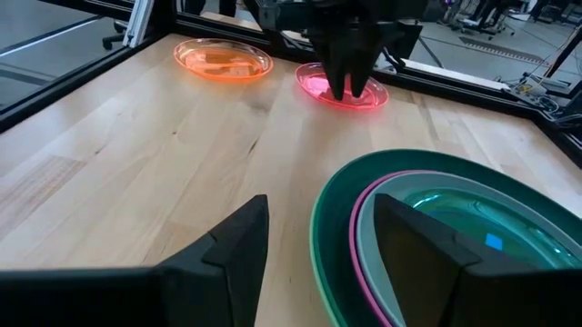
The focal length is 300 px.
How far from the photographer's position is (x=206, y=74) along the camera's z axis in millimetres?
436

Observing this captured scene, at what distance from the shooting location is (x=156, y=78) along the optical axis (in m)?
0.412

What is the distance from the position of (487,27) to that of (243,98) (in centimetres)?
515.5

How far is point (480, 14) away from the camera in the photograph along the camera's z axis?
4.170 meters

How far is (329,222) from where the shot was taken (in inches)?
8.85

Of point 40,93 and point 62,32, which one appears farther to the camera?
point 62,32

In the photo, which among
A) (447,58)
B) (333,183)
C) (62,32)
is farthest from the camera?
(447,58)

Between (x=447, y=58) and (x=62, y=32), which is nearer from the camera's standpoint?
(x=62, y=32)

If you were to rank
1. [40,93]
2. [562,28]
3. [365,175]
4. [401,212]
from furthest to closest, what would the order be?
[562,28] → [40,93] → [365,175] → [401,212]

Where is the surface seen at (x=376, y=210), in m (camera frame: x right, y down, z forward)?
(0.030, 0.016, 0.102)

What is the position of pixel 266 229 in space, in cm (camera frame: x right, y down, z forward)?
(-0.8, 2.2, 9.8)

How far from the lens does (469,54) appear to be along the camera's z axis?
3.548 m

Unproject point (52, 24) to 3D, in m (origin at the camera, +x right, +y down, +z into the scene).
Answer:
(-1.899, -1.111, 2.341)

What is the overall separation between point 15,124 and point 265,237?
33.4 centimetres

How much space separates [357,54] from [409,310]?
0.277 m

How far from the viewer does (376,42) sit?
28.8 centimetres

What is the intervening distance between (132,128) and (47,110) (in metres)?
0.092

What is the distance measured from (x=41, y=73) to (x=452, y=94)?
226.2 cm

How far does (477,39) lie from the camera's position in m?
3.976

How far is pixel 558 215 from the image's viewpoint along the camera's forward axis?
258mm

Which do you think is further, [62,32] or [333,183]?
[62,32]

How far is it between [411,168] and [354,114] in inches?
6.66

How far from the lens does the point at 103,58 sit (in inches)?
16.27
